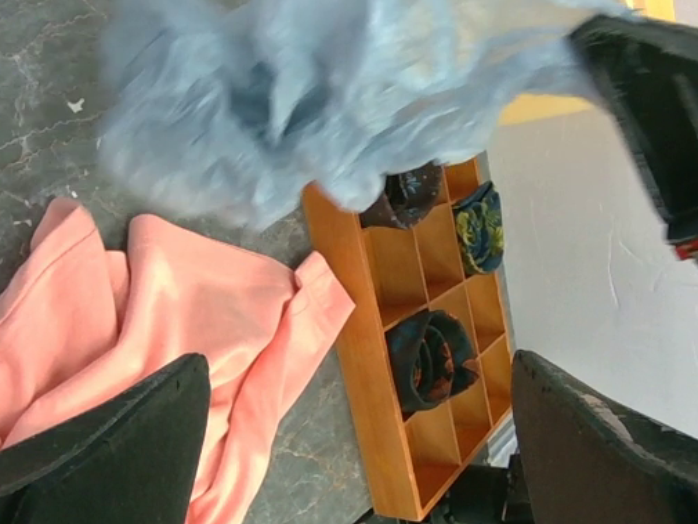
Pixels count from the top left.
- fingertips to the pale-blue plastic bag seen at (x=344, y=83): 10.7 cm
